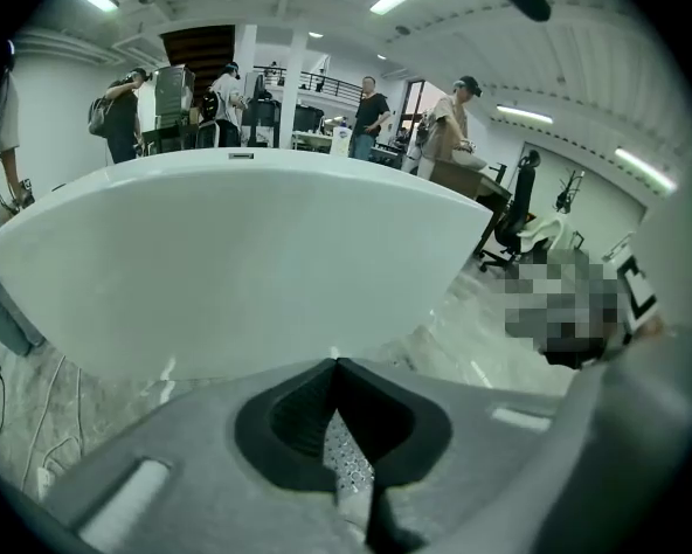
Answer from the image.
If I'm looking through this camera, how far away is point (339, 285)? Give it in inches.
13.6 in from the camera.

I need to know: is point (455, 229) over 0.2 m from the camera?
yes

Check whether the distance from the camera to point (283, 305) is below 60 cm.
yes

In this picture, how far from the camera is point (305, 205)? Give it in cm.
Around 21.5 cm.

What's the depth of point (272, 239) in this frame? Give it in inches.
Its depth is about 9.0 in.

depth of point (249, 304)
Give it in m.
Estimated at 0.289 m.

